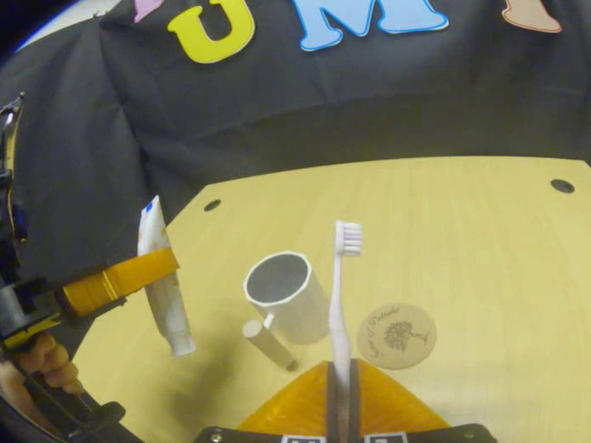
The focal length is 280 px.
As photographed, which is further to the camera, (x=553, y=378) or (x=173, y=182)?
(x=173, y=182)

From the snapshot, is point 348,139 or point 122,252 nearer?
point 348,139

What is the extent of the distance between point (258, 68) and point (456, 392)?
32.35 inches

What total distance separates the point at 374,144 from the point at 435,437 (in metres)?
0.67

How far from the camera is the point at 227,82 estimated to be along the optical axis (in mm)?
674

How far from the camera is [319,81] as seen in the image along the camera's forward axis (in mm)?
580

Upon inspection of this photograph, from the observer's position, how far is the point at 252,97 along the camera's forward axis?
67.8 cm

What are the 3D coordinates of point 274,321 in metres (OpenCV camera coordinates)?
(-0.022, 0.102, 0.231)

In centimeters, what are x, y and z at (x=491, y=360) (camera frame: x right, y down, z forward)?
(18.3, 14.7, 17.6)

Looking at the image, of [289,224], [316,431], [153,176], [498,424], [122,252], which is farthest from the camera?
[153,176]

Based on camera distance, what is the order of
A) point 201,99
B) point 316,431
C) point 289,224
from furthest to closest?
point 201,99, point 289,224, point 316,431

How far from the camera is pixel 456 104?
46.1 centimetres

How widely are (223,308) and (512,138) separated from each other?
0.69 m

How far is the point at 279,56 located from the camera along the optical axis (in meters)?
0.57

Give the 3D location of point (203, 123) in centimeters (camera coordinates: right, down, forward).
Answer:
(-30.4, -35.8, 79.2)

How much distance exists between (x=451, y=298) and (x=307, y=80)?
0.61m

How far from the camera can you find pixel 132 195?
887mm

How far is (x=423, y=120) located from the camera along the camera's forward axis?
1.729 feet

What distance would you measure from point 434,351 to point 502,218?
270 mm

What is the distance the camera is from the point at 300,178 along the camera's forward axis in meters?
0.69

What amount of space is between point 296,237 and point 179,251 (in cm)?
29.7

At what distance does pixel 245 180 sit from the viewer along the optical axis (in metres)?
0.83

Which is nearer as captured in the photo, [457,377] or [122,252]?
[457,377]
